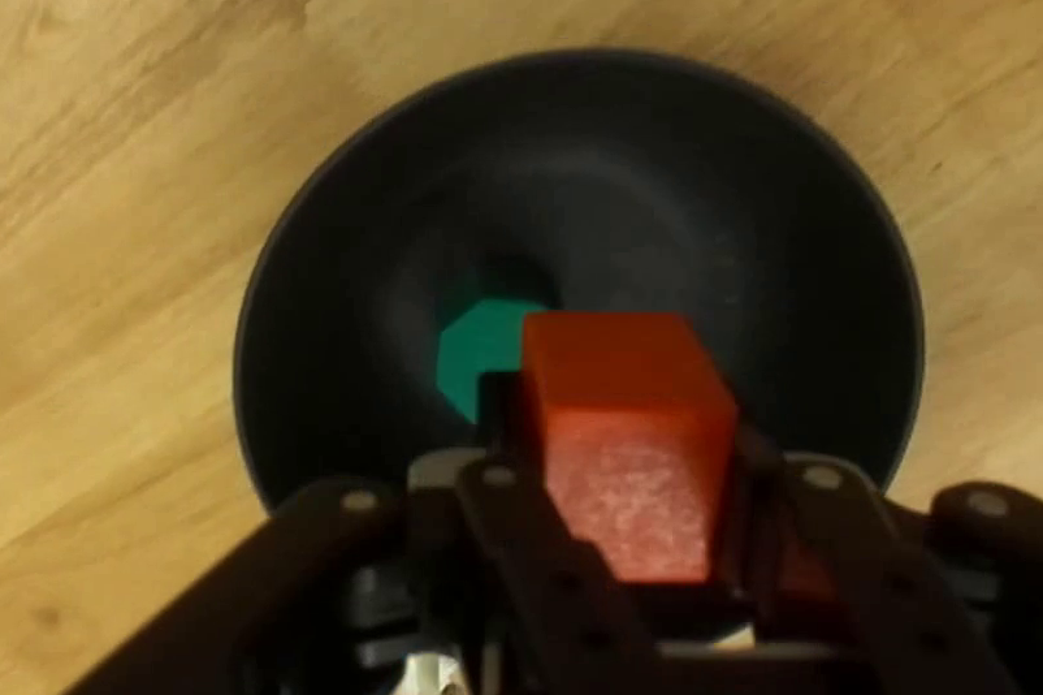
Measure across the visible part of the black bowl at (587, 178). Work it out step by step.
Physical size ≈ 15.5 cm
Edge pixels: (250, 284), (909, 262)
Size in the image = √((909 - 250)² + (284 - 262)²) = 659 px
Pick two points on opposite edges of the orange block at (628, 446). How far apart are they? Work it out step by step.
Physical size ≈ 2.9 cm
Edge pixels: (539, 445), (730, 449)
Size in the image = √((730 - 539)² + (449 - 445)²) = 191 px
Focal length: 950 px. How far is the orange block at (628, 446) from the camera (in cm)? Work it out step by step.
Depth = focal length × physical size / size in the image = 950 × 2.9 / 191 = 14.4 cm
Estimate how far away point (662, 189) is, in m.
0.280
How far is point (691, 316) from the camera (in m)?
0.297
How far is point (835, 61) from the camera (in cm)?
26.8
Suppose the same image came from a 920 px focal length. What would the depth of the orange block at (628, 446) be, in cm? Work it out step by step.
Depth = focal length × physical size / size in the image = 920 × 2.9 / 191 = 14.0 cm
